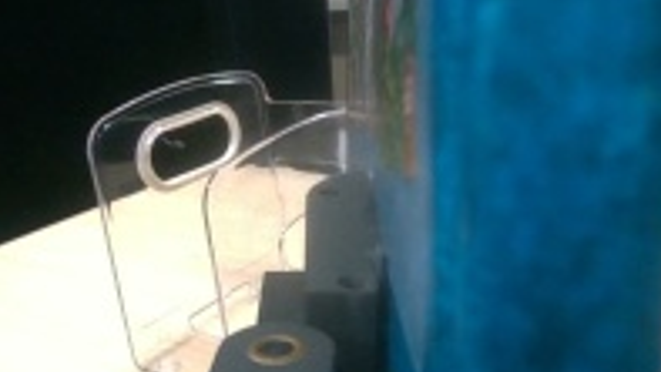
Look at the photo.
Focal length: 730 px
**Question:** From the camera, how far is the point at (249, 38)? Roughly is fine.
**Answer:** Estimated at 1.65 m.

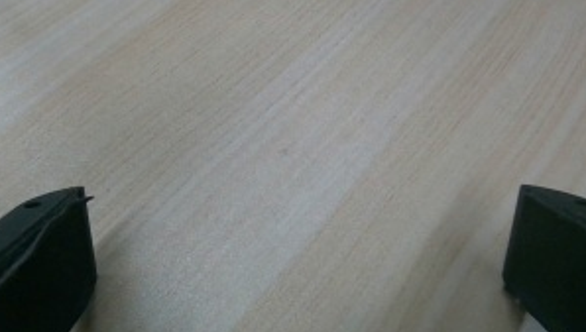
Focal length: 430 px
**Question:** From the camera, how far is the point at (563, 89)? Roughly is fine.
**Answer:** Estimated at 0.14 m.

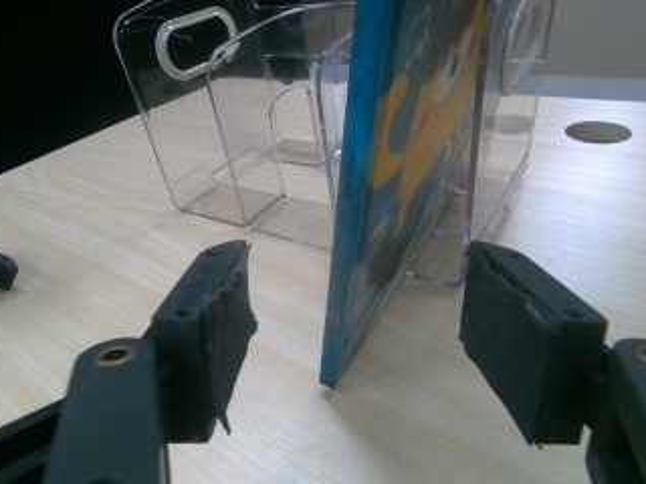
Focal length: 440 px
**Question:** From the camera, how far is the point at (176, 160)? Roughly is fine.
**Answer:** Estimated at 0.35 m.

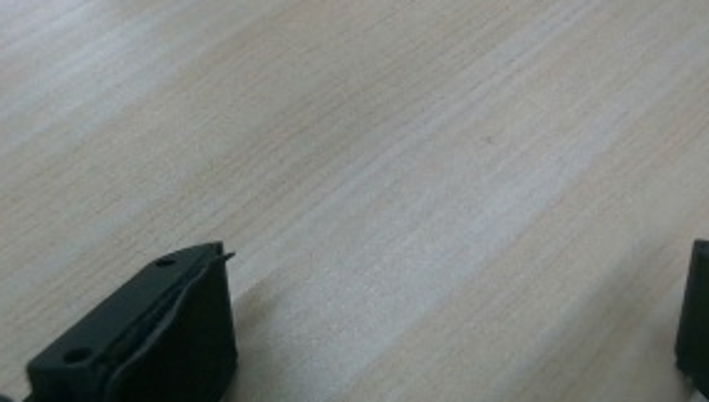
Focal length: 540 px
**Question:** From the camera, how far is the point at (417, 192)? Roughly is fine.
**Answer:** Estimated at 0.12 m.

